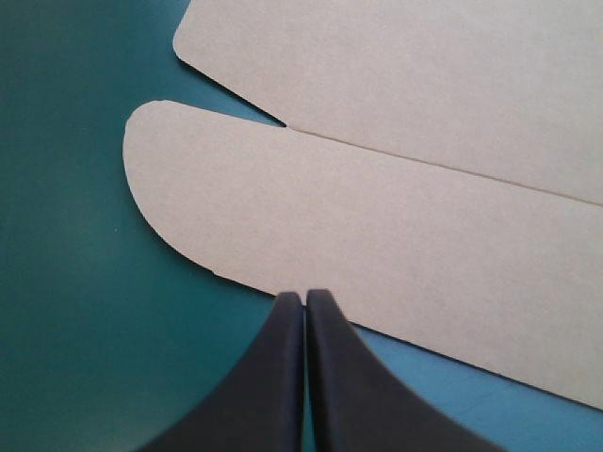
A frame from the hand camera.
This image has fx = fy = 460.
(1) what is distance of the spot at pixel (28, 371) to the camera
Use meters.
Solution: around 0.232 meters
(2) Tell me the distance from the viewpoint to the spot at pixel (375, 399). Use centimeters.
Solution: around 7.0 centimeters
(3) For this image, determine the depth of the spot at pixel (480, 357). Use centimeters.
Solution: around 20.4 centimeters
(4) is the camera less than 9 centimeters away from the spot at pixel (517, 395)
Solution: no
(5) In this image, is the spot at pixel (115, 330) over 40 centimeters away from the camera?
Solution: no
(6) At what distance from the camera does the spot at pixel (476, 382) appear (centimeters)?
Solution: around 21.0 centimeters
